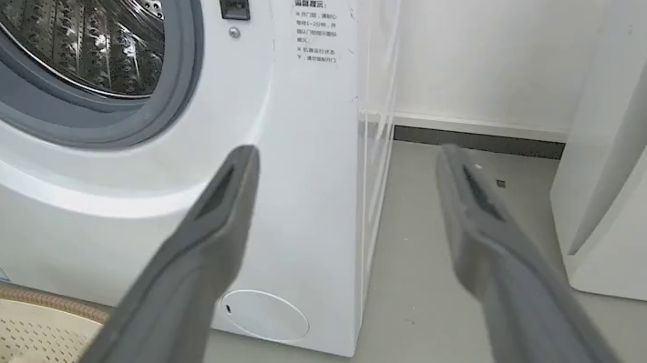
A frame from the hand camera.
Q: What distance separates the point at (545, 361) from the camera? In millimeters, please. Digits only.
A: 67
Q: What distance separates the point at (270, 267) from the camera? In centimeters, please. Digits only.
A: 51.0
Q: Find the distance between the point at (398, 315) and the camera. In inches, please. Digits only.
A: 26.6
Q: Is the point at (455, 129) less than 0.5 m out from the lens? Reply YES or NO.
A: NO
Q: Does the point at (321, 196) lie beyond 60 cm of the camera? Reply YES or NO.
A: NO
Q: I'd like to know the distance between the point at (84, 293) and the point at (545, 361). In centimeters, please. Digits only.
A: 72.0
